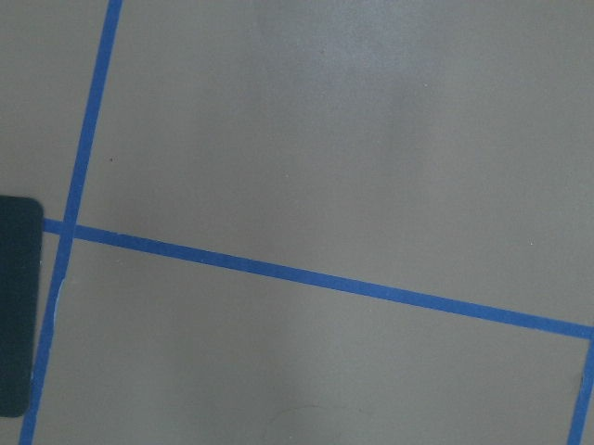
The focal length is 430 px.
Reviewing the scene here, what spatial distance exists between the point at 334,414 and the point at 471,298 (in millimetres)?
136

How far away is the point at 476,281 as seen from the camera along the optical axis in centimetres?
32.0

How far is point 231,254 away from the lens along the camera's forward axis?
1.043 ft

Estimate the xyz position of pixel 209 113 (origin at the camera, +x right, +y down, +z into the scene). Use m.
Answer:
(-0.065, -0.079, 0.315)

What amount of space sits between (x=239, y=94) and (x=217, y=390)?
221 millimetres

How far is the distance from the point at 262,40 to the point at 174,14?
66mm

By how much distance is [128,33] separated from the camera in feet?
1.02

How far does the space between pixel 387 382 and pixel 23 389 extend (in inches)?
10.69

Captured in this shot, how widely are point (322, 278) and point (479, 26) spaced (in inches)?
8.64

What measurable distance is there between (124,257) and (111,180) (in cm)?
5.8

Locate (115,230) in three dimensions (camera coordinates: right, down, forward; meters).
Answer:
(-0.134, 0.007, 0.316)

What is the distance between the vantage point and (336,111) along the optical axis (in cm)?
31.6

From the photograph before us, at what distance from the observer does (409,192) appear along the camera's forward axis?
12.51 inches

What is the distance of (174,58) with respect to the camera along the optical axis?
0.31 meters

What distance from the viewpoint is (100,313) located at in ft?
1.04

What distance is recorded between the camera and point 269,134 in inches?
12.42

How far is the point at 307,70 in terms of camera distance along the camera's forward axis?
1.032 ft

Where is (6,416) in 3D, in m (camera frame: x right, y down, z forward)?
(-0.217, 0.146, 0.317)
